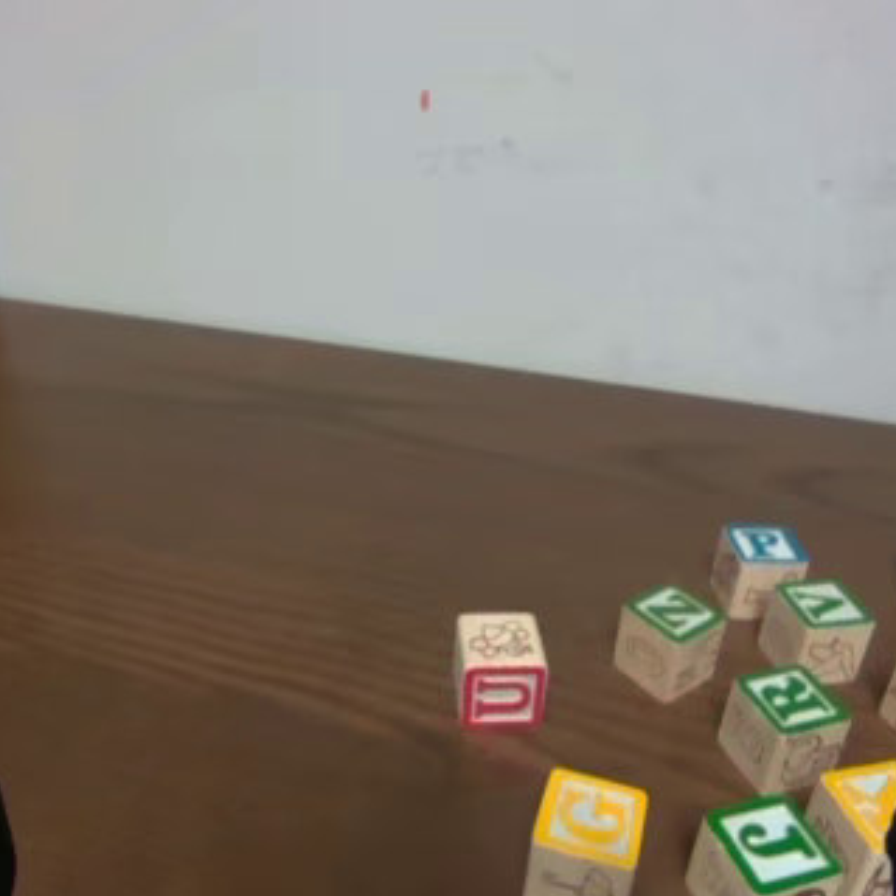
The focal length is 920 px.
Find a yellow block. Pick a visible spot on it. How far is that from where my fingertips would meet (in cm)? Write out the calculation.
Where the fingertips would meet: at (435, 830), depth ≈ 9.5 cm
Yellow block: at (591, 813), depth ≈ 26.6 cm
Forward = object depth − fingertip depth = 26.6 − 9.5 = 17.1 cm
Right of the fingertips ≈ 4.4 cm
Down from the fingertips ≈ 5.6 cm
Distance = √(forward² + right² + down²) = √(17.1² + 4.4² + 5.6²) = 18.5 cm
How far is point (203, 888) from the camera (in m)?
0.27
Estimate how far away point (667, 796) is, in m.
0.31
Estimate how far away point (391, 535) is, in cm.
44.2
